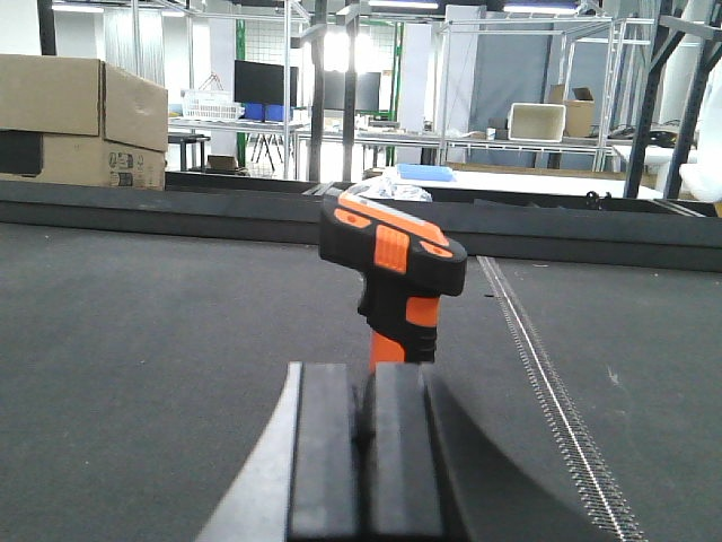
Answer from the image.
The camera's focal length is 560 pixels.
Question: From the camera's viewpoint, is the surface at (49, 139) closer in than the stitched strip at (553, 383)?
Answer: No

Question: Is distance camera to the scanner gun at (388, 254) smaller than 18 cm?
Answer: No

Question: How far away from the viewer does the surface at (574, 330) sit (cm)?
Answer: About 65.0 cm.

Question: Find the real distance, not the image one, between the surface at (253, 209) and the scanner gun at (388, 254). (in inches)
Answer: Looks like 26.3 in.

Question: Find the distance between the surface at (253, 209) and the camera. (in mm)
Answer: It's 975 mm away.

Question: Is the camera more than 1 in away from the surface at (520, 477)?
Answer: Yes

